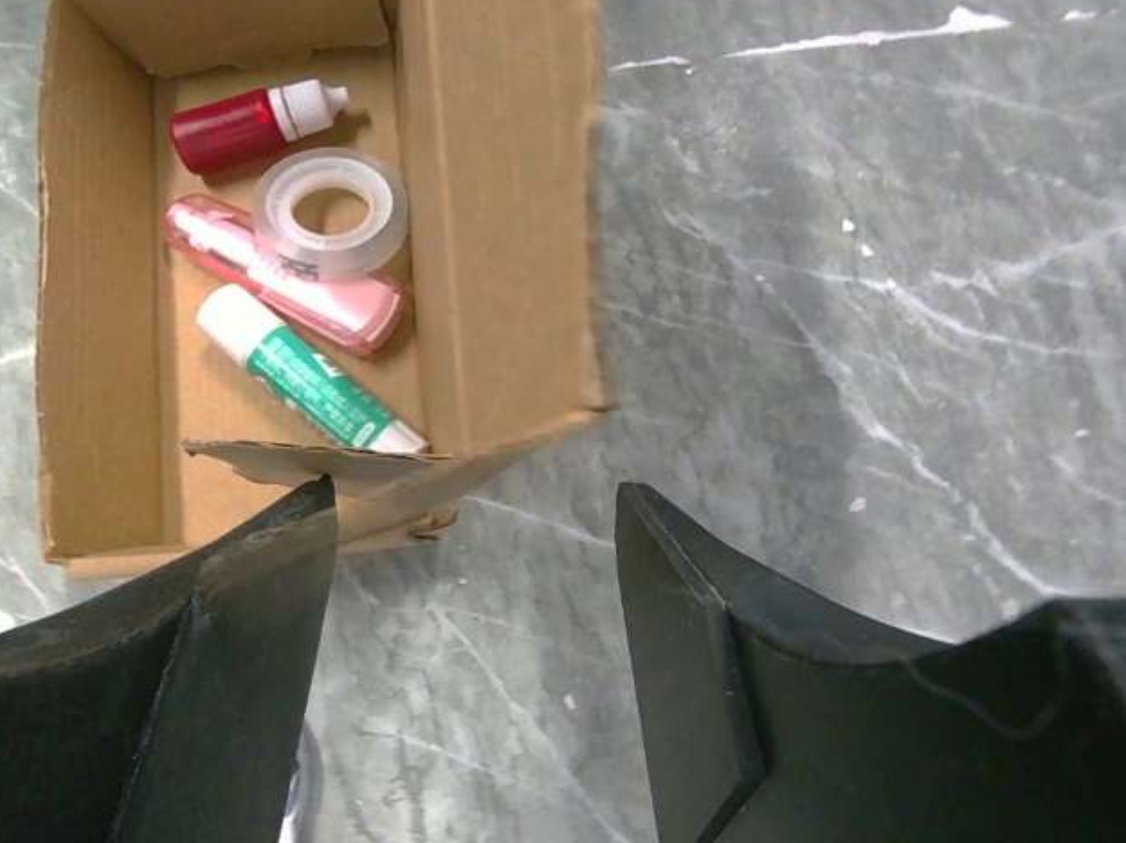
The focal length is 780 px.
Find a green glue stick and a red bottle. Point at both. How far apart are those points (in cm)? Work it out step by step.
Green glue stick: at (245, 328), depth ≈ 24.0 cm
Red bottle: at (235, 130), depth ≈ 25.6 cm
Difference across the image ≈ 6.7 cm
Depth difference = 25.6 − 24.0 = 1.6 cm
Distance = √(difference across the image² + depth difference²) = √(6.7² + 1.6²) = 6.9 cm
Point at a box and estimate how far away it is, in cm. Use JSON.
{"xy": [254, 40], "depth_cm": 26.6}
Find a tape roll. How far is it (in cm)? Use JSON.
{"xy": [346, 256], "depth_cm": 24.5}
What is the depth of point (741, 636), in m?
0.075
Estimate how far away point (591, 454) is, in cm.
24.9
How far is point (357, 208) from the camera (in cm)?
26.6
